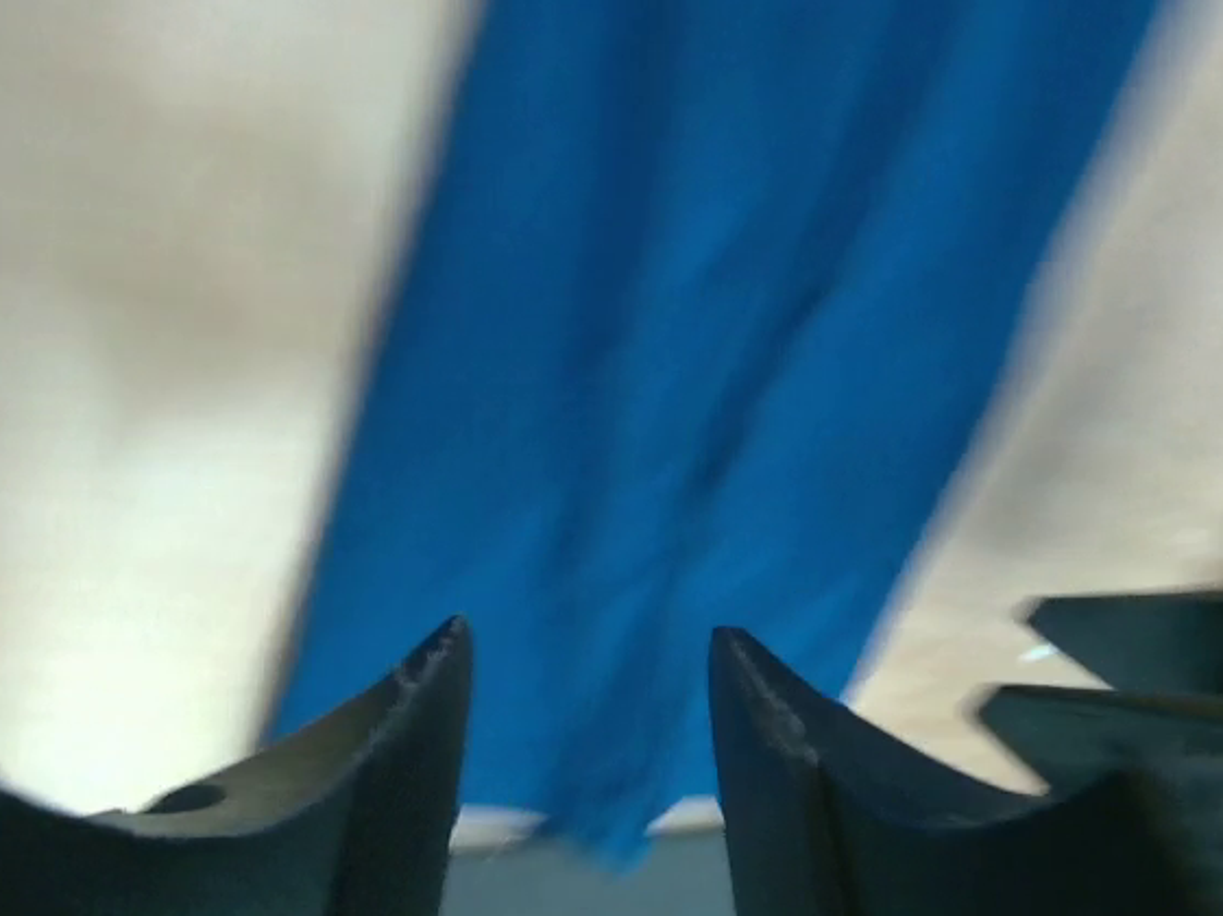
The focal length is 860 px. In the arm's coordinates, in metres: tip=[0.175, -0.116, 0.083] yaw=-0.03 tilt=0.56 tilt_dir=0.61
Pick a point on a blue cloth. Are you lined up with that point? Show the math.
Blue cloth: at (727, 256)
Spot straight below the gripper: (455, 457)
Offset right in the picture ≈ 0.073 m
Offset up in the picture ≈ 0.040 m
Picture right, in the arm's axes = (cos(yaw), sin(yaw)) = (cos(-0.03), sin(-0.03)) = (1.000, -0.030)
Picture up, in the arm's axes = (-sin(yaw), cos(yaw)) = (0.030, 1.000)
Move = offset right × picture right + offset up × picture up = 0.073 × (1.000, -0.030) + 0.040 × (0.030, 1.000) = (0.074, 0.038) m
Goal = tip + move = (0.175, -0.116) + (0.074, 0.038) = (0.249, -0.078) m
Distance to move = √(0.074² + 0.038²) = 0.083 m
Lined up (within 0.02 m)? 0.083 ≥ 0.02, so no
